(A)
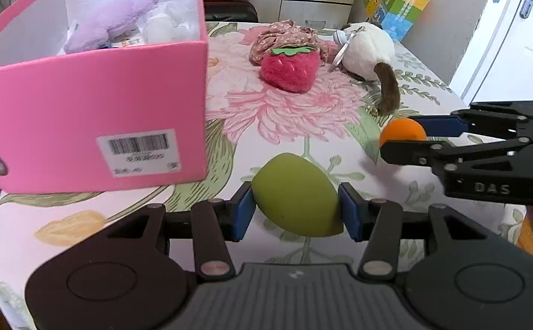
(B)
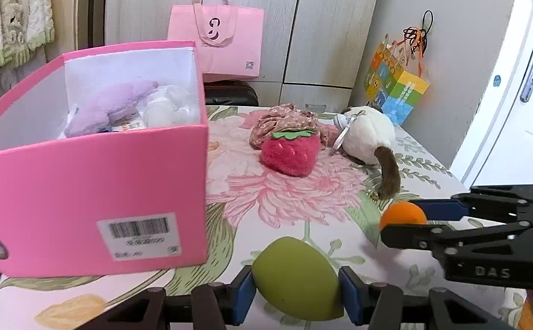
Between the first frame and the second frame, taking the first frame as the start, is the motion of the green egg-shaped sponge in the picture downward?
yes
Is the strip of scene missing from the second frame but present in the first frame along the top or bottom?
bottom
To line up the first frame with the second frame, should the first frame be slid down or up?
down
